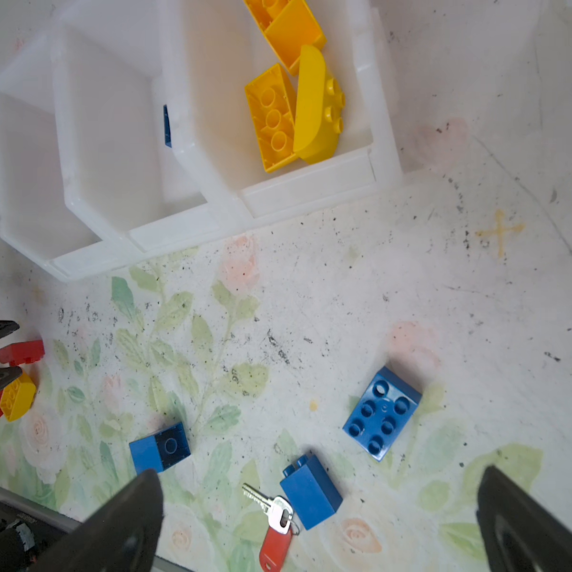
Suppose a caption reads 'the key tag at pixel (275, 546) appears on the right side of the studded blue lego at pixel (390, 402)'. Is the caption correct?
no
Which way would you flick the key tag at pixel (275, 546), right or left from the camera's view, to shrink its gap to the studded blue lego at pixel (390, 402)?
right
